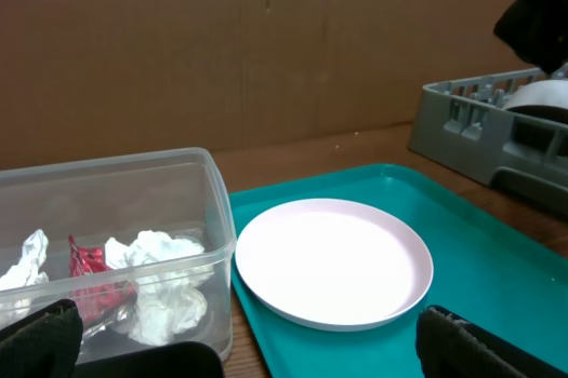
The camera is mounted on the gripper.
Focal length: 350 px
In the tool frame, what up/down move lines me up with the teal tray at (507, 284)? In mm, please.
Down by 145 millimetres.
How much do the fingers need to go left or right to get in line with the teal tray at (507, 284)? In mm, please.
Right by 240 millimetres.
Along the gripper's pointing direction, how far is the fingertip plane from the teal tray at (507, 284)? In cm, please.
About 18.5 centimetres.
